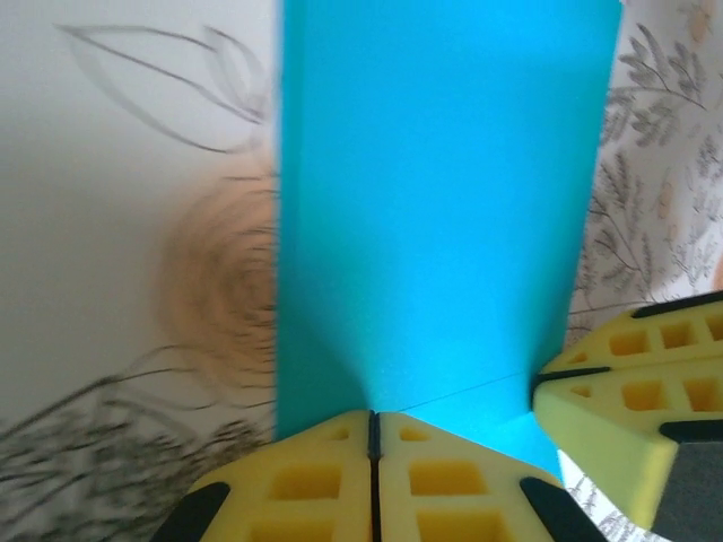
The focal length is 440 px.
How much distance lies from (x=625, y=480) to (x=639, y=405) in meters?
0.020

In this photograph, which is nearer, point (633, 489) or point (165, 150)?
point (165, 150)

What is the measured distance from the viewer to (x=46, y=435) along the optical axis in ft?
0.196

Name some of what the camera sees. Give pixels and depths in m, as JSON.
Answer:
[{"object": "blue paper", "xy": [441, 203], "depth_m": 0.096}]

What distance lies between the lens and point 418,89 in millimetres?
86

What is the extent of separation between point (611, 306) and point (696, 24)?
10.5 centimetres

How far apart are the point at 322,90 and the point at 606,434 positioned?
10.4 centimetres

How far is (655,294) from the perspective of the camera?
18.0 centimetres

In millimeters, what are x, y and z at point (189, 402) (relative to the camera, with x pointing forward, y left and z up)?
(71, 29, -21)

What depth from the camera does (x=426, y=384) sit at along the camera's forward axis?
0.344 ft

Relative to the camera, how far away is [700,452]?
0.094m

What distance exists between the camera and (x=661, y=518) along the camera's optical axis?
0.356 ft

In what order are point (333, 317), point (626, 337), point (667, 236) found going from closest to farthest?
point (333, 317) < point (626, 337) < point (667, 236)

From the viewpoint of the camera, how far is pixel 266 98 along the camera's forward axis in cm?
6.9

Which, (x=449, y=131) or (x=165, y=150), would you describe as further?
(x=449, y=131)

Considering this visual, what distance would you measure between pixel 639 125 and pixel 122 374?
6.42 inches

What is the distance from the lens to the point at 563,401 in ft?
0.395

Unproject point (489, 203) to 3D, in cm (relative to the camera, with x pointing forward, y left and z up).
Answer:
(10.6, -3.0, 1.6)
